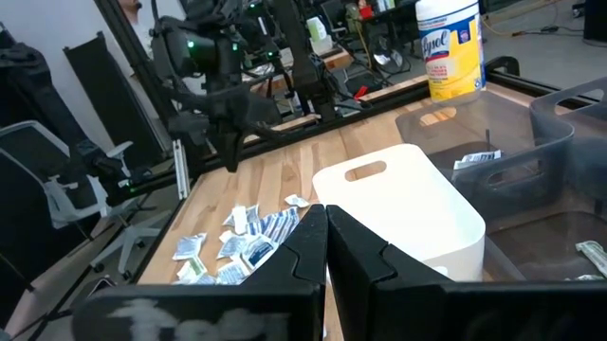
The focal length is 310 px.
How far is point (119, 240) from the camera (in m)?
2.570
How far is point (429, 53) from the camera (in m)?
0.613
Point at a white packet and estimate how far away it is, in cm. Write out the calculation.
Pixel: (260, 249)
Endpoints: (245, 263), (270, 239)
Span in pixels = √((270 − 245)² + (263 − 239)²) = 35 px
Actual span ≈ 4.6 cm
Depth = focal length × actual span / span in pixels = 310 × 4.6 / 35 = 40.7 cm
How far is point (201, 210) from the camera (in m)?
0.626
